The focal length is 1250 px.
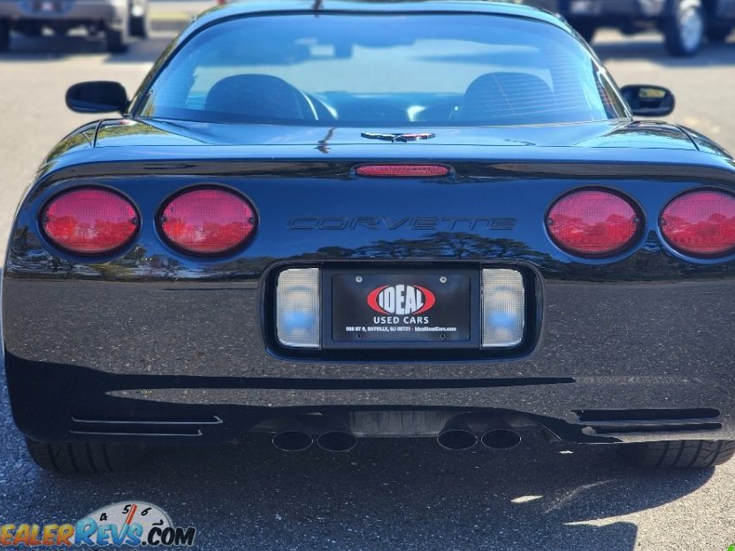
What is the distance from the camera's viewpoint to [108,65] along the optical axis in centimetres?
1566

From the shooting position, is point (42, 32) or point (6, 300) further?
point (42, 32)

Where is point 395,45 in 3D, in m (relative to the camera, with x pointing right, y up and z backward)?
(0.10, 0.80, -4.35)

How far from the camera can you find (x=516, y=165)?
3106 mm

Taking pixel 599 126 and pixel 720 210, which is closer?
pixel 720 210

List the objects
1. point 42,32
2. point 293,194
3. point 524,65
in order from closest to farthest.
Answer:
point 293,194 < point 524,65 < point 42,32

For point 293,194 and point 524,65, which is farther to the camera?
point 524,65

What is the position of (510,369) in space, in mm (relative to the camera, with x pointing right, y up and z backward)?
(354, -232, -3090)

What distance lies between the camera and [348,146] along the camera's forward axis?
3.26 meters

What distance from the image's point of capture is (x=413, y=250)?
3.04 metres

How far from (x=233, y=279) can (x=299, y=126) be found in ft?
2.36

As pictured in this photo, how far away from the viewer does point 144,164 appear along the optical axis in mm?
3116

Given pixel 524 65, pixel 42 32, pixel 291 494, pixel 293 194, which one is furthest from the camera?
pixel 42 32

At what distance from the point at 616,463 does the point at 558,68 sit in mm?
1342

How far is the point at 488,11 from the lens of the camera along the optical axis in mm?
4604

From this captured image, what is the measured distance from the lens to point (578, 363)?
313 cm

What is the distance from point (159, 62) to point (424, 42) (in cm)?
94

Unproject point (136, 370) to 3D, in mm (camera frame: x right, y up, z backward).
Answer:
(-577, -237, -3139)

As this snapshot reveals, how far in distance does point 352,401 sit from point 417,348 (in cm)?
21

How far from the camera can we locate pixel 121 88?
4.84m

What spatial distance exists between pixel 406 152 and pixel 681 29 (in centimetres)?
1503

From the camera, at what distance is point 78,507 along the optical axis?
3.50m

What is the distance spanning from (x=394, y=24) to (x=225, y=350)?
5.89ft
